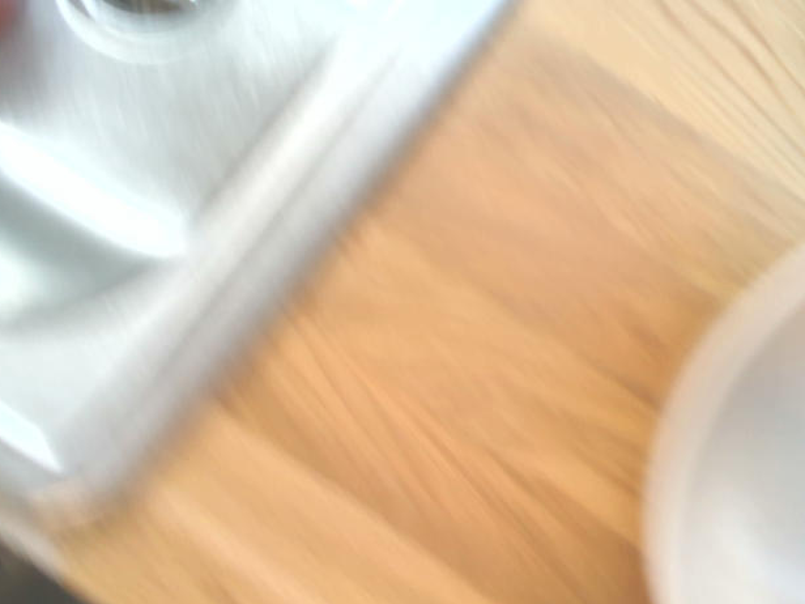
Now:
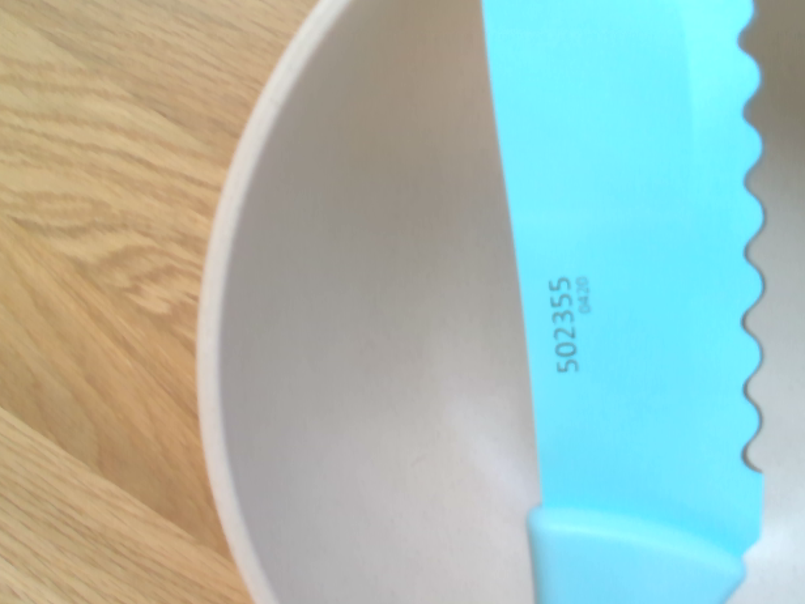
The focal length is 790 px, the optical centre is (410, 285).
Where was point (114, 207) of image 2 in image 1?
[468, 375]
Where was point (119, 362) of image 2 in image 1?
[463, 490]
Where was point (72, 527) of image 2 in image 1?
out of view
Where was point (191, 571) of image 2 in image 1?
out of view
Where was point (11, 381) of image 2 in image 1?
[376, 503]
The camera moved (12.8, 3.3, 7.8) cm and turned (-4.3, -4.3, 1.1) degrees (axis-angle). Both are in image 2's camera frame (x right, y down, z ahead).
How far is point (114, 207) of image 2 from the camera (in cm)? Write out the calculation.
In image 1: (468, 375)
Lens distortion: small
Corrected for the turn = (468, 375) rotated by (4.3, 4.3, -1.1) degrees = (529, 314)
Parallax in x = 529 - 114 = 415 px
Pixels from centre = 529 - 410 = 119 px
Depth = (focal length · move right - pixels from centre · move ahead) / parallax = (790 · 12.8 - 119 · 7.8) / 415 = (10112 - 928.2) / 415 = 9183.8 / 415 = 22.1 cm
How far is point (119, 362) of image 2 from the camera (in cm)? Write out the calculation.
In image 1: (463, 490)
Lens distortion: small
Corrected for the turn = (463, 490) rotated by (4.3, 4.3, -1.1) degrees = (525, 428)
Parallax in x = 525 - 119 = 406 px
Pixels from centre = 525 - 410 = 115 px
Depth = (focal length · move right - pixels from centre · move ahead) / parallax = (790 · 12.8 - 115 · 7.8) / 406 = (10112 - 897) / 406 = 9215 / 406 = 22.7 cm
